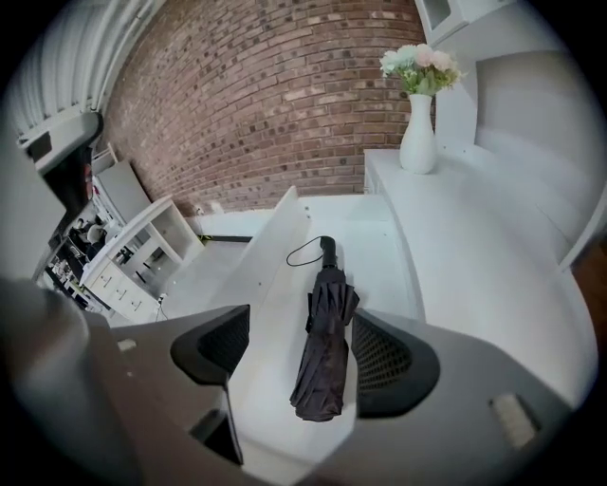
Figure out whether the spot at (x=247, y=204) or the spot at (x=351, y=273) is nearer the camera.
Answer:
Comparing the spot at (x=351, y=273) with the spot at (x=247, y=204), the nearer to the camera is the spot at (x=351, y=273).
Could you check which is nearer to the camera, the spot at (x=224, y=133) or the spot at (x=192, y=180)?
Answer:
Looking at the spot at (x=224, y=133) and the spot at (x=192, y=180), what sits nearer the lens is the spot at (x=224, y=133).
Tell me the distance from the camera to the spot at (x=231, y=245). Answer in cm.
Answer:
The distance from the camera to the spot at (x=231, y=245) is 147.1 centimetres.
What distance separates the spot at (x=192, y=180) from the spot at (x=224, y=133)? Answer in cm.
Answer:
The actual distance between the spot at (x=192, y=180) and the spot at (x=224, y=133) is close to 63.7 centimetres.
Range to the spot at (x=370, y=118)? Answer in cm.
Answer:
The spot at (x=370, y=118) lies at roughly 55.8 centimetres from the camera.
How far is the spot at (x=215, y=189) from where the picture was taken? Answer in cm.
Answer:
Relative to the camera, the spot at (x=215, y=189) sits at a depth of 111.9 centimetres.
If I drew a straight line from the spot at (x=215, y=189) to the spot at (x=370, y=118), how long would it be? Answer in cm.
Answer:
The real-world distance between the spot at (x=215, y=189) and the spot at (x=370, y=118) is approximately 124.8 centimetres.
